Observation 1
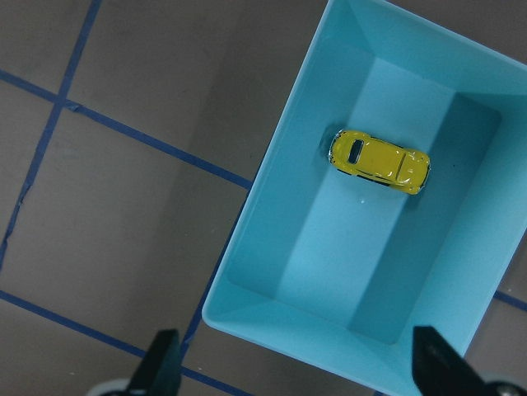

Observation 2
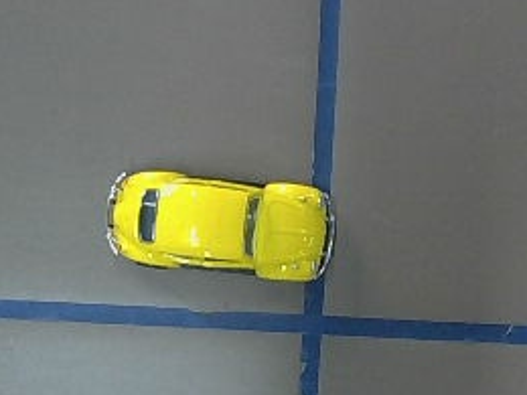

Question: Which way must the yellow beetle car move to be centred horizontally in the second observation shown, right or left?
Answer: right

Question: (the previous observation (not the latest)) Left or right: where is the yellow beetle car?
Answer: right

